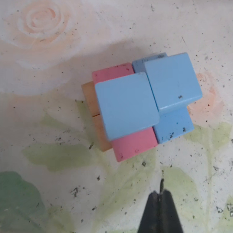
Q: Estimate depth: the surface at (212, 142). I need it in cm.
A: I'd estimate 17.3 cm.
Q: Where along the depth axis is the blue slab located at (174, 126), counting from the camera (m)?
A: About 0.143 m.
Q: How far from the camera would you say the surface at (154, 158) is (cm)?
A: Estimated at 16.9 cm.
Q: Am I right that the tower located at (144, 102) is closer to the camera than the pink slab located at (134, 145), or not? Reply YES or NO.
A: YES.
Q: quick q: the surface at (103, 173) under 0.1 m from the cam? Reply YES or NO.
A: NO.
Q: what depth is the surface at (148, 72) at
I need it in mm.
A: It's about 116 mm away.
